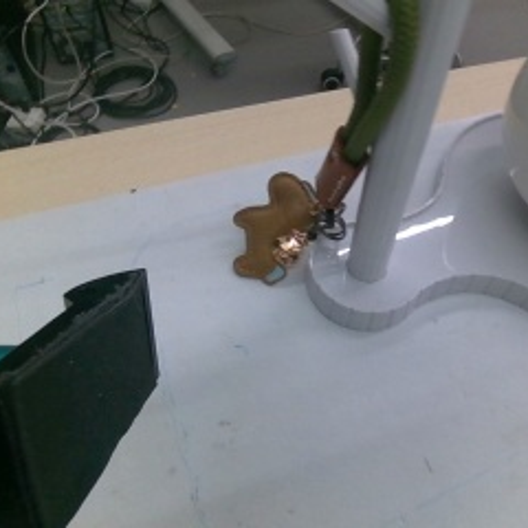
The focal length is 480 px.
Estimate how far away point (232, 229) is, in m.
0.263
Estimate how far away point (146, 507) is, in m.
0.180
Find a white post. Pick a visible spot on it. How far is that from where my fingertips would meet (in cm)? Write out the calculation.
Where the fingertips would meet: pixel (375, 295), depth ≈ 11.4 cm
White post: pixel (401, 144), depth ≈ 17.0 cm
Ahead = object depth − fingertip depth = 17.0 − 11.4 = 5.6 cm
Right of the fingertips ≈ 1.4 cm
Down from the fingertips ≈ -5.0 cm
Total distance = √(ahead² + right² + down²) = √(5.6² + 1.4² + (-5.0)²) = 7.6 cm
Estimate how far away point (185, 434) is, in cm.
19.7
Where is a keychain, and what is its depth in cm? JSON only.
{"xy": [300, 216], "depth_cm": 24.2}
